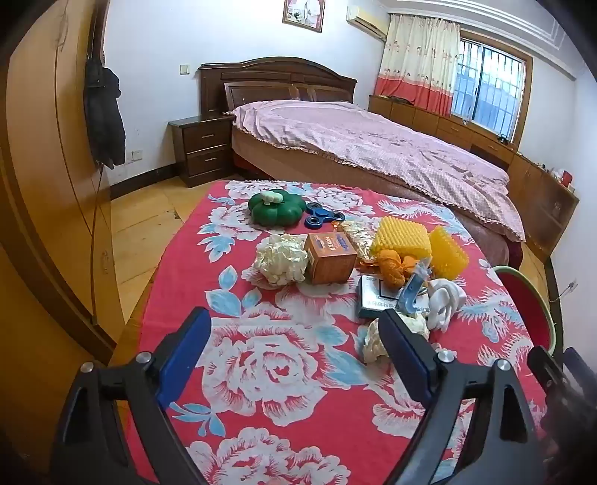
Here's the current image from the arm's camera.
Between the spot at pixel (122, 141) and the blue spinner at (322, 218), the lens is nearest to the blue spinner at (322, 218).
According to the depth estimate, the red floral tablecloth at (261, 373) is 18.6 centimeters from the camera.
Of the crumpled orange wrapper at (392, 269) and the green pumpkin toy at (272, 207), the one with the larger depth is the green pumpkin toy.
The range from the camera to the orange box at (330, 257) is 24.8 centimeters.
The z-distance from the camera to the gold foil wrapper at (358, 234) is 32.2 centimeters.
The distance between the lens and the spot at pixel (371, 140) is 125.1 centimeters.
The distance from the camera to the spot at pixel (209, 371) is 18.0 centimeters.
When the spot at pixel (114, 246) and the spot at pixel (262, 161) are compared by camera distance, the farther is the spot at pixel (262, 161).
